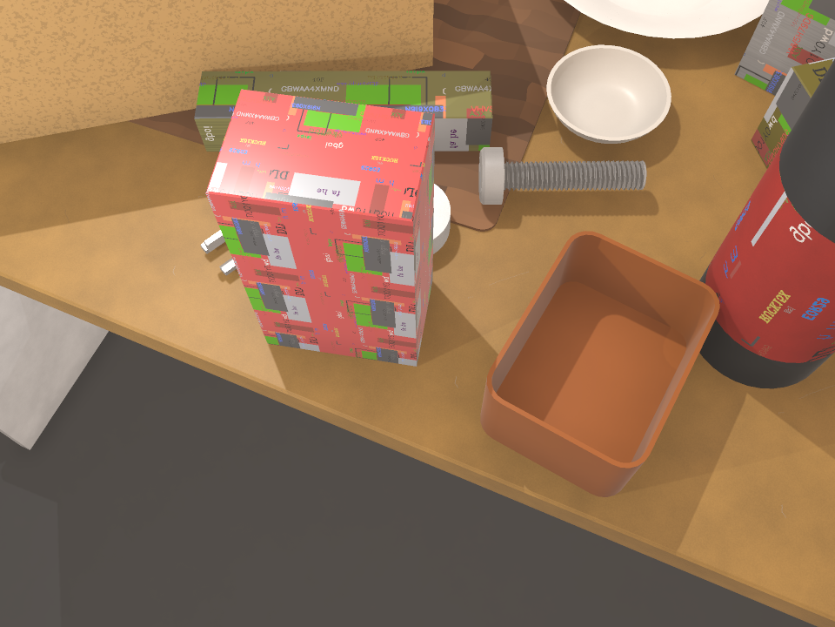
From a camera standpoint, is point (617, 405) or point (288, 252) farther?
point (617, 405)

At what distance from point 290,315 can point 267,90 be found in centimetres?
18.0

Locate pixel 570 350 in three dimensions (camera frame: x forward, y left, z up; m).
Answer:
(0.514, -0.095, -0.023)

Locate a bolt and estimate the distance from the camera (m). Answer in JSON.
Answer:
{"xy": [553, 175], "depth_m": 0.543}

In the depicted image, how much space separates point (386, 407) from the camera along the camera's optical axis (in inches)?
19.74

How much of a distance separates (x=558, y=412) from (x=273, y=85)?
0.959ft

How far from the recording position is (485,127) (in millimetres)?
560

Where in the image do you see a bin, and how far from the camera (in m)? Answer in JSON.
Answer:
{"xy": [597, 362], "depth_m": 0.510}

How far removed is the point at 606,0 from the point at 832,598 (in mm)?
451

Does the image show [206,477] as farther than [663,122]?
Yes

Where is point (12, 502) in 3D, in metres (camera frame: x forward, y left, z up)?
(1.403, 0.691, -0.321)

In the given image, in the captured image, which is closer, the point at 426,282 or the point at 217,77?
the point at 426,282

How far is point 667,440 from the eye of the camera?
1.609ft

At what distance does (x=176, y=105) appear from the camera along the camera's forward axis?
0.598 meters

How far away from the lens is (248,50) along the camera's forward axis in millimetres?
567

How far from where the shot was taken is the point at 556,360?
511mm

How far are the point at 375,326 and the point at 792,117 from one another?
307 mm

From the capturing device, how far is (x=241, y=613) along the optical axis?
1.319 m

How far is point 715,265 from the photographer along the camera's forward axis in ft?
1.564
